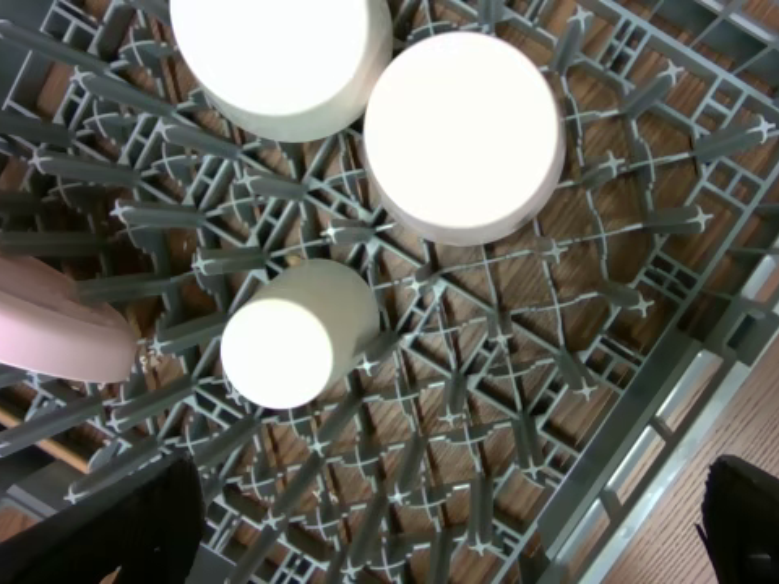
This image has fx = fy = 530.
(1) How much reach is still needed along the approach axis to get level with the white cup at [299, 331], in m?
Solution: Estimated 0.153 m.
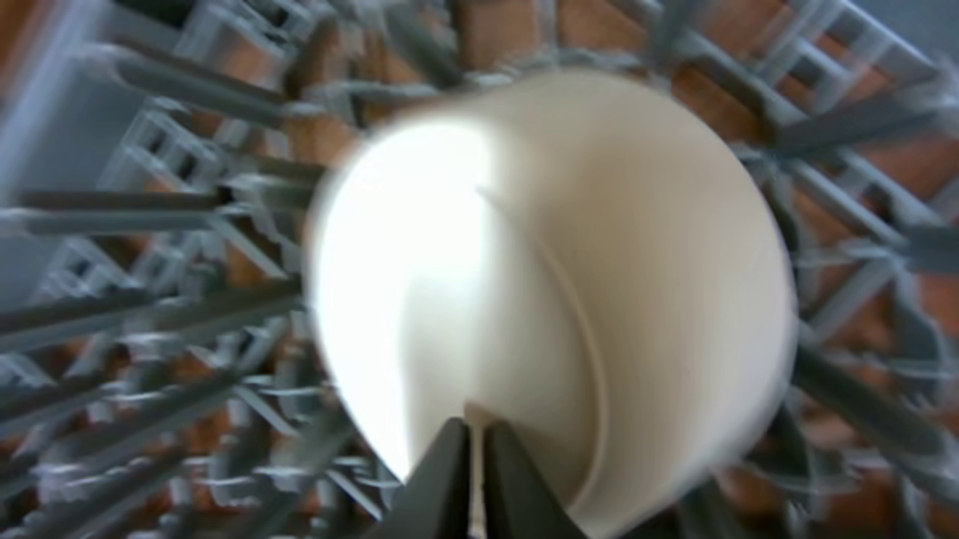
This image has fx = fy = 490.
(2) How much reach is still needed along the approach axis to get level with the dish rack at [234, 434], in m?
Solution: Estimated 0.087 m.
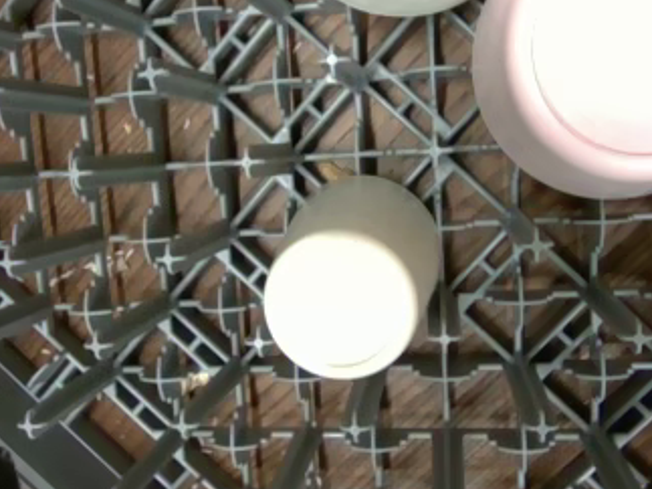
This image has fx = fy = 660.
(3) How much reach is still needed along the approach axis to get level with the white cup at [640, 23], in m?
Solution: Estimated 0.165 m.
